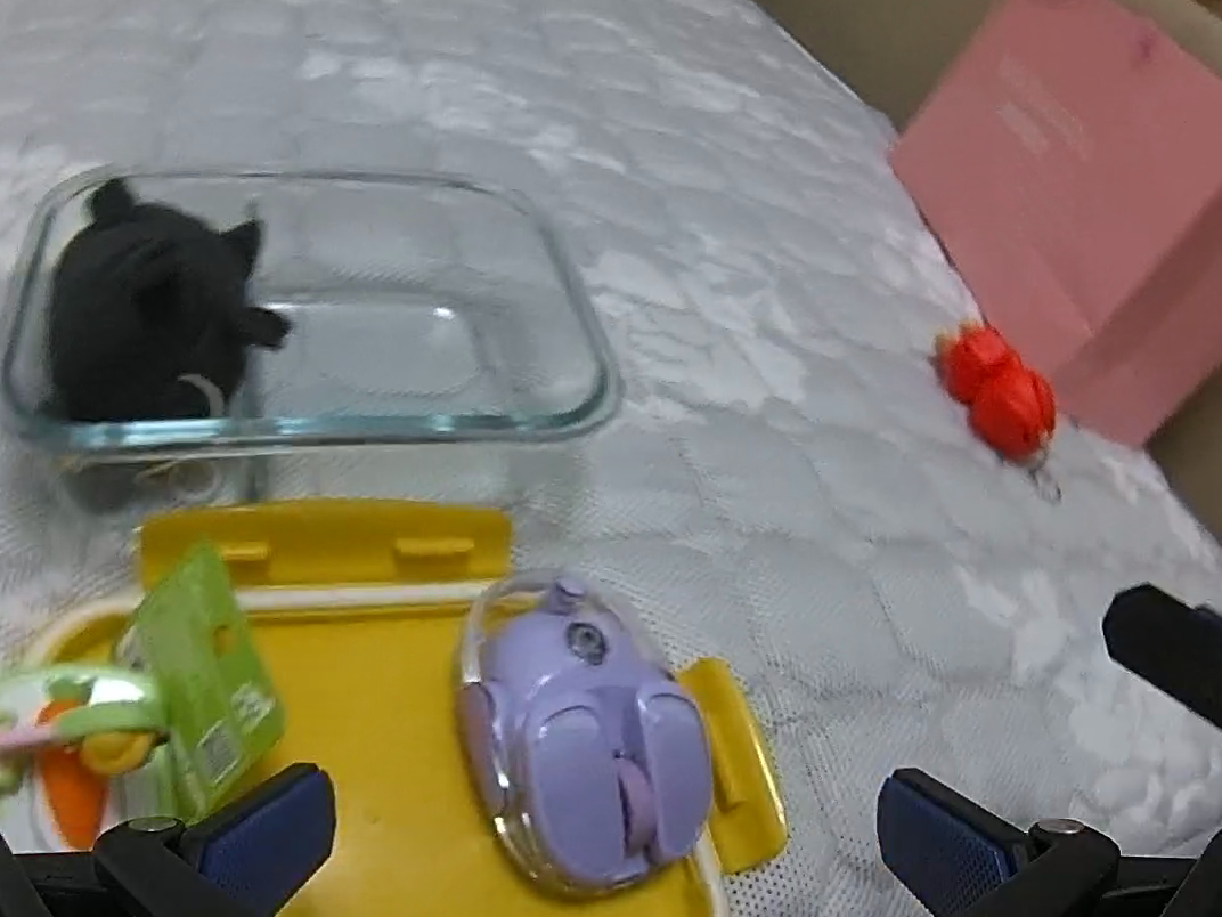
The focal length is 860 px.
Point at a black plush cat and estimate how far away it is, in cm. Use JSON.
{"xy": [152, 315], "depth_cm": 20.6}
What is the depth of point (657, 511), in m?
0.317
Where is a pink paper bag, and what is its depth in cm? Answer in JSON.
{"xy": [1115, 192], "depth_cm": 44.7}
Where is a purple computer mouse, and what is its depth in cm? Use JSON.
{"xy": [592, 725], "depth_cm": 20.8}
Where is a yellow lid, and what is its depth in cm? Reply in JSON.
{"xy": [374, 706], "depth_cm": 22.8}
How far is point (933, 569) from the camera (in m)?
0.363
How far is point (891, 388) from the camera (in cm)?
44.5
